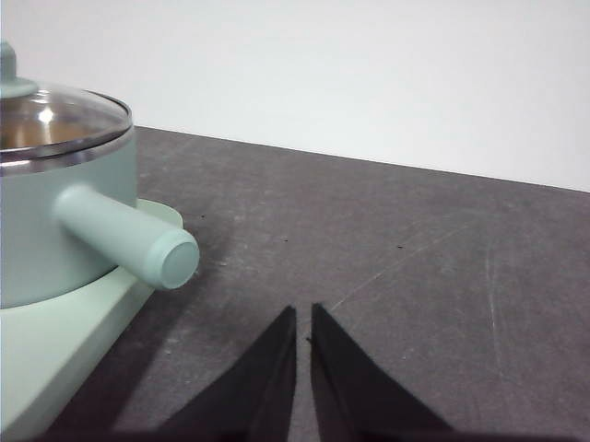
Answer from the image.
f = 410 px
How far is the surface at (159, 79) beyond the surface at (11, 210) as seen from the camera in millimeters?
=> 508
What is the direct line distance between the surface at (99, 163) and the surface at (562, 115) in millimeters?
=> 691
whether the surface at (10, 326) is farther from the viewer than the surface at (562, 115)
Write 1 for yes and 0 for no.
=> 0
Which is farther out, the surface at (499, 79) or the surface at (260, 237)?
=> surface at (499, 79)
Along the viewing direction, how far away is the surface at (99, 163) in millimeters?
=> 242
